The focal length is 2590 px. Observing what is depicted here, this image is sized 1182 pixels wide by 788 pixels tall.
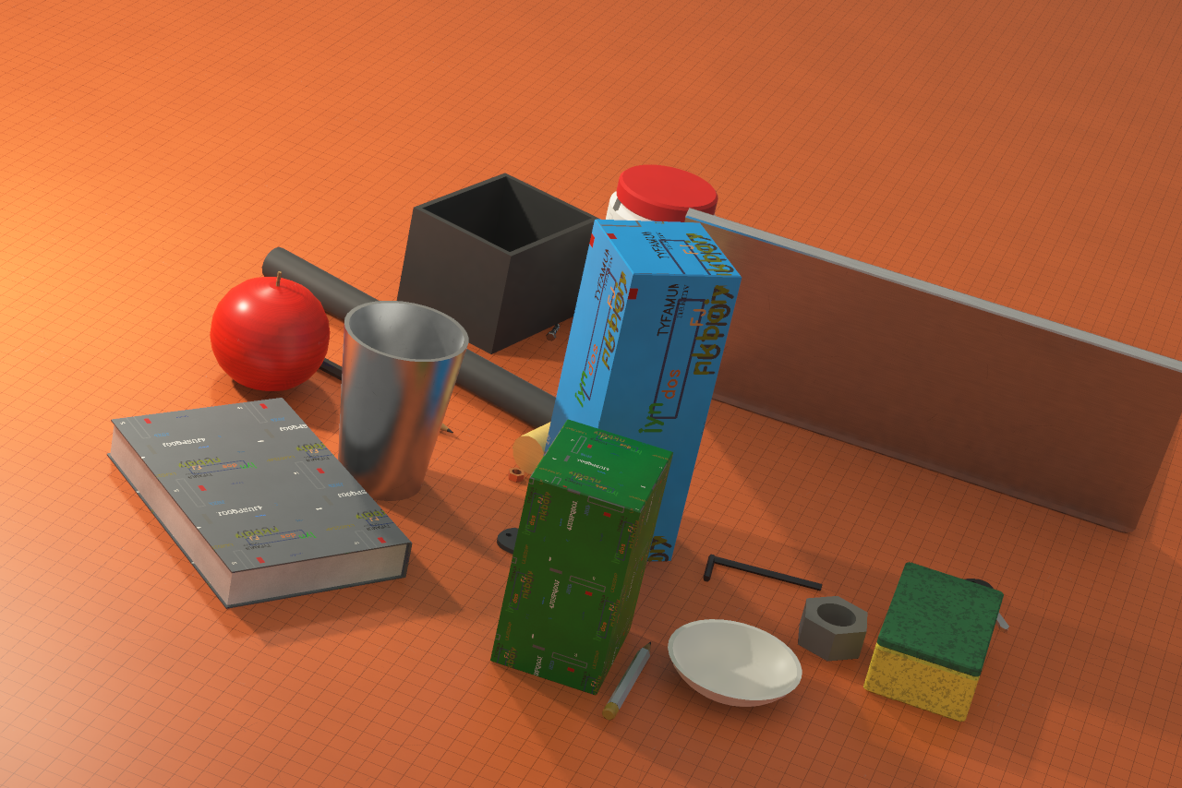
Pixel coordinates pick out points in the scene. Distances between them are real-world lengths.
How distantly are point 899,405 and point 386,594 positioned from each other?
41.2cm

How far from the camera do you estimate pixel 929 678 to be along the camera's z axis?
1.538 m

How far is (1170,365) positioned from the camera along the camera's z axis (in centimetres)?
160.9

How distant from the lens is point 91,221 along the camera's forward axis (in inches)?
74.72

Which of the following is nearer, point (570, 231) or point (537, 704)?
point (537, 704)

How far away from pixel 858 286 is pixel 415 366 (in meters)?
0.295

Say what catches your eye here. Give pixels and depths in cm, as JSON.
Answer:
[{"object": "sponge", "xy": [934, 641], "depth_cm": 154.4}, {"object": "hex key", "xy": [756, 571], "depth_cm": 164.7}]

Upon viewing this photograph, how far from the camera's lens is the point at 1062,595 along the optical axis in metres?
1.701

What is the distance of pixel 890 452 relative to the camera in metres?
1.818

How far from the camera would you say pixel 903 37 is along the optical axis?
2.607 metres

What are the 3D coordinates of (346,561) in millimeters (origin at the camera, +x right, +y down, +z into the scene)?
(-145, 100, 1536)

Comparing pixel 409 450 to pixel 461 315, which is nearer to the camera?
pixel 409 450

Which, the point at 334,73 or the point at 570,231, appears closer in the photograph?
the point at 570,231

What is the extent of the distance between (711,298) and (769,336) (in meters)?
0.209

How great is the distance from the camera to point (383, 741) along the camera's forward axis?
141.9 centimetres

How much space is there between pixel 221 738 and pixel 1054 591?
0.594m

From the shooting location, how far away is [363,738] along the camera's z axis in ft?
4.652

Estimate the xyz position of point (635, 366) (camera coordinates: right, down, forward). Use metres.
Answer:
(0.027, -0.016, 1.554)
